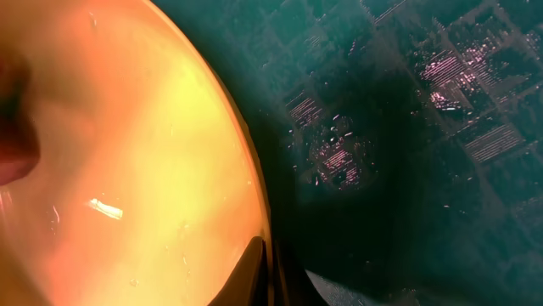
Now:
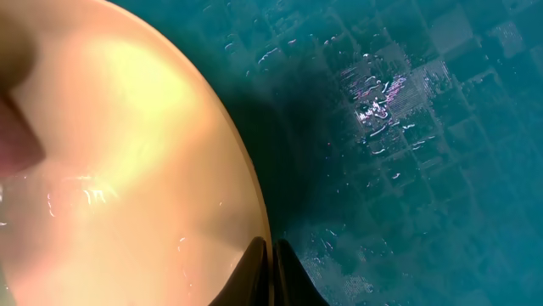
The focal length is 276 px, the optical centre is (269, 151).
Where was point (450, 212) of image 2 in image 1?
[454, 204]
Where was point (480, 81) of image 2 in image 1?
[473, 18]
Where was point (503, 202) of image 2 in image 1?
[532, 185]
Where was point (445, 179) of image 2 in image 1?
[441, 159]
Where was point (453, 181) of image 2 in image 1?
[452, 161]
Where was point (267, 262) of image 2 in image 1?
on the gripper
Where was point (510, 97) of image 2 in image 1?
[523, 33]
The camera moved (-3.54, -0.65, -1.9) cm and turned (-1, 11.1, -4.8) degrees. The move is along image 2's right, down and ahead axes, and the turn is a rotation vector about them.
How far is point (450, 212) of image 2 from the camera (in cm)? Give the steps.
Same point in image 1: (454, 204)
Lens distortion: small
Corrected for the turn = (454, 204) rotated by (1, -11.1, 4.8) degrees = (380, 206)
Disparity in x = 380 - 450 = -70 px
Pixels from centre = 380 - 269 = 111 px
Depth = (focal length * move right - pixels from centre * move ahead) / disparity = (276 * (-3.54) - 111 * (-1.9)) / (-70) = (-977.04 - (-210.9)) / (-70) = -766.14 / (-70) = 10.9 cm
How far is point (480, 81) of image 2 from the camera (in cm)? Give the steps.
Same point in image 1: (473, 18)
Lens distortion: small
Corrected for the turn = (473, 18) rotated by (1, -11.1, 4.8) degrees = (410, 41)
Disparity in x = 410 - 480 = -70 px
Pixels from centre = 410 - 269 = 141 px
Depth = (focal length * move right - pixels from centre * move ahead) / disparity = (276 * (-3.54) - 141 * (-1.9)) / (-70) = (-977.04 - (-267.9)) / (-70) = -709.14 / (-70) = 10.1 cm
